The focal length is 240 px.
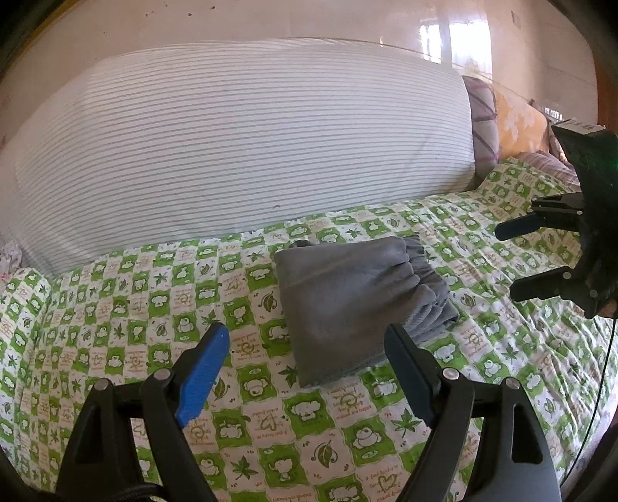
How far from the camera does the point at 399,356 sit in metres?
0.092

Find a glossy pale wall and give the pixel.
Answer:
[270, 19]

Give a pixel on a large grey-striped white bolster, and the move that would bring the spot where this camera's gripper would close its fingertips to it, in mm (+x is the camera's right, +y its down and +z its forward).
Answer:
[247,146], offset (-101, -218, 220)

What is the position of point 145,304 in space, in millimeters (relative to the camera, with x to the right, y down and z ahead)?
(-243, 70, 287)

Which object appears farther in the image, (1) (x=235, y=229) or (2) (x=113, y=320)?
(1) (x=235, y=229)

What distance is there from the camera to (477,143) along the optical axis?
1.577 ft

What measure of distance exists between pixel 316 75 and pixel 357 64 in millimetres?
98

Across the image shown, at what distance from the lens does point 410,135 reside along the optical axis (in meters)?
0.428

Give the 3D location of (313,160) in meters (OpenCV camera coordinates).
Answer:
(0.008, -0.176, 0.400)

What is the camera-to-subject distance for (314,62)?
1.027 ft

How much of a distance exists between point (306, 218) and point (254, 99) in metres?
0.235

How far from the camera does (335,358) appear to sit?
0.670 feet

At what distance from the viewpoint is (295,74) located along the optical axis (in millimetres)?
312

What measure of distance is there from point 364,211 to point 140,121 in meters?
0.431

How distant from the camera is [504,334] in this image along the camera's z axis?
0.208 m

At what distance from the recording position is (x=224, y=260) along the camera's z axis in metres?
0.357

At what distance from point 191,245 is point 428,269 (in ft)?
1.237

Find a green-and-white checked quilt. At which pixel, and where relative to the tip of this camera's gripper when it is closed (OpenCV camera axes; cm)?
(347, 436), offset (3.6, 13.0, 3.9)

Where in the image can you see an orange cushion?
[518, 119]

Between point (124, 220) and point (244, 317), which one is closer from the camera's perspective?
point (244, 317)

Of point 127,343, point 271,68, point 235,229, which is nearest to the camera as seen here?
point 127,343
